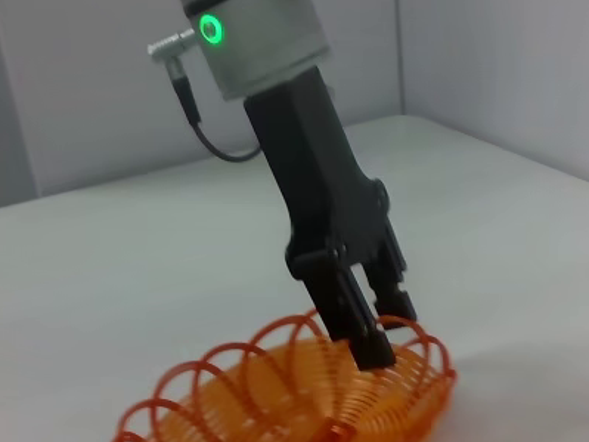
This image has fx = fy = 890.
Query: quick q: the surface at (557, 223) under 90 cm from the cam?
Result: Yes
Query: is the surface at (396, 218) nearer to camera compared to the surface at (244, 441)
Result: No
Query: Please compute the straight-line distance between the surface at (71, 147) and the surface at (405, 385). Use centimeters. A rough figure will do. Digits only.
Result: 50
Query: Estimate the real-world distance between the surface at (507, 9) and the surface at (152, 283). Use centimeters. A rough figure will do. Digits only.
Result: 37
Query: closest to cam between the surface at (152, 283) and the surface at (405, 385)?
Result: surface at (405, 385)
